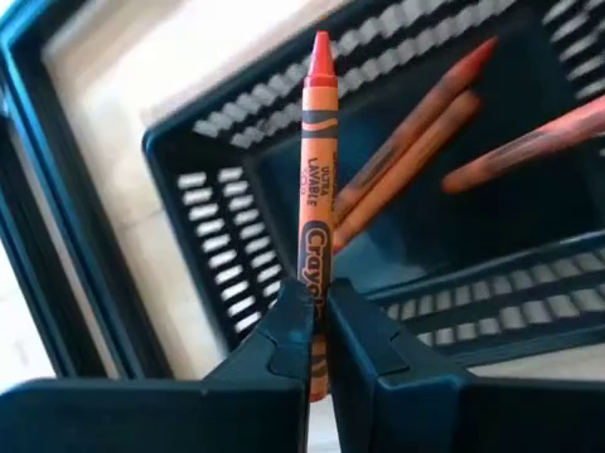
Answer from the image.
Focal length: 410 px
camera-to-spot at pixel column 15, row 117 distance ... 9 in
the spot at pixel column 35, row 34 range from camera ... 9 in
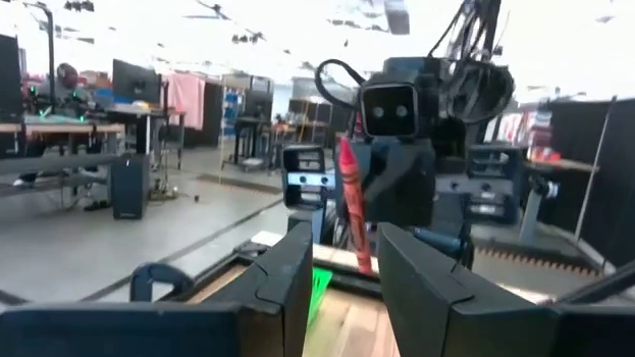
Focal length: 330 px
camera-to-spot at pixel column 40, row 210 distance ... 123 in
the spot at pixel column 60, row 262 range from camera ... 89 in
